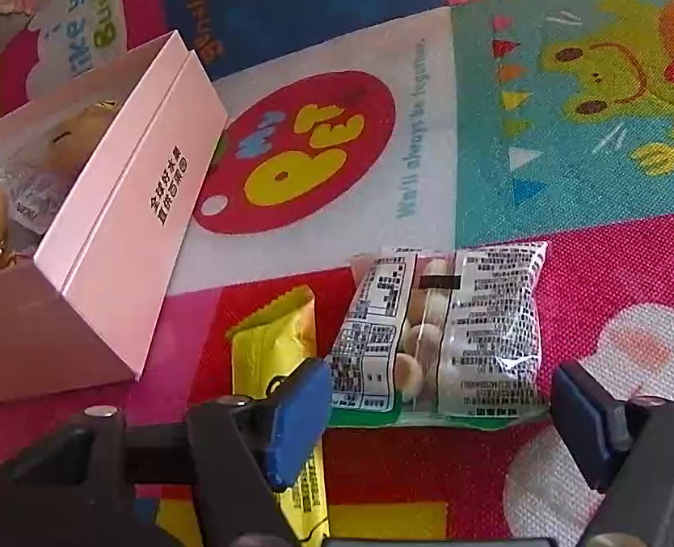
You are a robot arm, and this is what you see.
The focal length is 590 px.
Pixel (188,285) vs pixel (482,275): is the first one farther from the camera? Yes.
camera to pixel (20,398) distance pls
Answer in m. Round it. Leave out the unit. 0.26
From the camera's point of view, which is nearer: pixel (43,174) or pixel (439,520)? pixel (439,520)
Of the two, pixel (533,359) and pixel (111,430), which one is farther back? pixel (533,359)
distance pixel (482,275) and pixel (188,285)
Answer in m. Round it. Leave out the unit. 0.14
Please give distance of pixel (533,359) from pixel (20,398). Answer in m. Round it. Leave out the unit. 0.23
